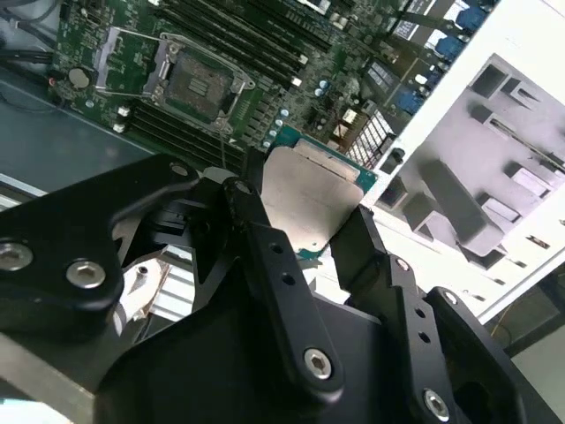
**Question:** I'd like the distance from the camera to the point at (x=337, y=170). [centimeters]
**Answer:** approx. 14.2 centimeters

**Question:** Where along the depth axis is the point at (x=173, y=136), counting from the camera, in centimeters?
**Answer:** approx. 39.4 centimeters

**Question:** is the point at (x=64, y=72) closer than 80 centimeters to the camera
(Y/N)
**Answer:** Y

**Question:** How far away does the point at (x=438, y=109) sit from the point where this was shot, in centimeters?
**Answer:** approx. 22.2 centimeters

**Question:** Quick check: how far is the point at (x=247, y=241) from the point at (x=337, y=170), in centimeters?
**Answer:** approx. 6.7 centimeters

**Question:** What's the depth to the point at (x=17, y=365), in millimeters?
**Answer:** approx. 57 millimeters

